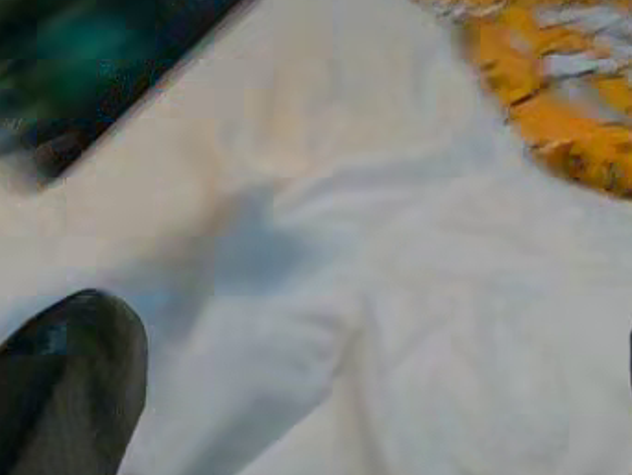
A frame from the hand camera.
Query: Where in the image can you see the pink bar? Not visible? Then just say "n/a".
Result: n/a
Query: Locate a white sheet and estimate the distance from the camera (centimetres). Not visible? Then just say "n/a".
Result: column 372, row 341, 41 cm
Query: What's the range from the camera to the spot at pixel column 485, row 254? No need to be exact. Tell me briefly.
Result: Around 50 cm.
